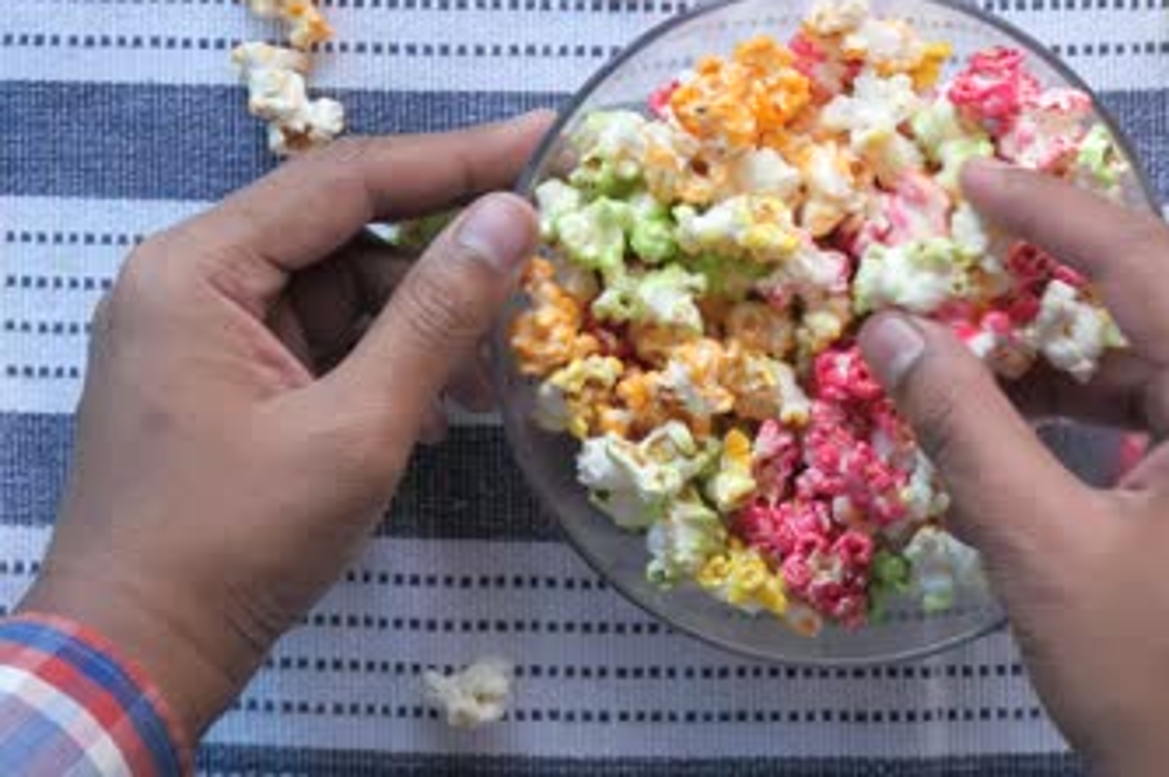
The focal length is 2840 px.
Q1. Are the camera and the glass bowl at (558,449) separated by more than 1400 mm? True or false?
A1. False

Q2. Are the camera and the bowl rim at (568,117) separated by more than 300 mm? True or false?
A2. True

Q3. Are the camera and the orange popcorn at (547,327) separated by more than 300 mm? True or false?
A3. True

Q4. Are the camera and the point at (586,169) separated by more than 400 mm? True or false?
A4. True

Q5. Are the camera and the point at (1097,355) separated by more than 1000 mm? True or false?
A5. False

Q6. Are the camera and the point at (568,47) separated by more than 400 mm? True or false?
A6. True

